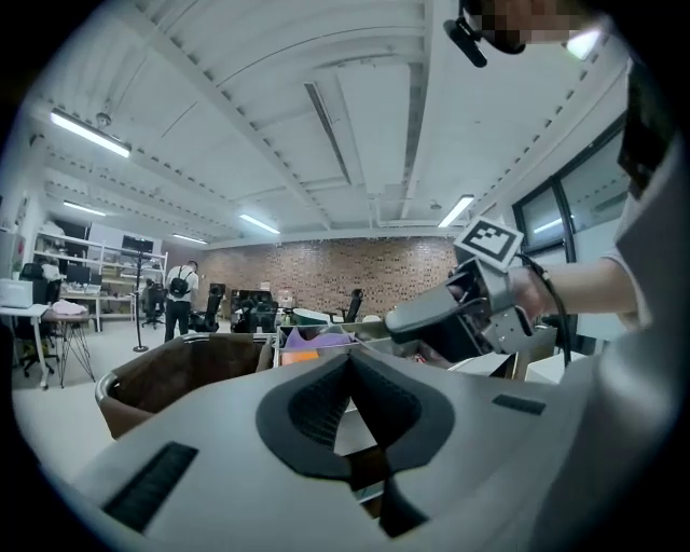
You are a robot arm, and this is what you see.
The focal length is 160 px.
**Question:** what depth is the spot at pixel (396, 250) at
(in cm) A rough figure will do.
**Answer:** 376 cm.

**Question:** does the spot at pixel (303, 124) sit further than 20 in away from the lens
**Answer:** Yep.

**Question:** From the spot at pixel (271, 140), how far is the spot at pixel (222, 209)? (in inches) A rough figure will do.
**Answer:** 94 in.

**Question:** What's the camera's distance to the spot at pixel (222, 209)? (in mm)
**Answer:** 3006 mm.

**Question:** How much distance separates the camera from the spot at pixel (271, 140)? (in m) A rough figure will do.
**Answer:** 1.53 m.

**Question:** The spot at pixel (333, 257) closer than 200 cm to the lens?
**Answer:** Nope.

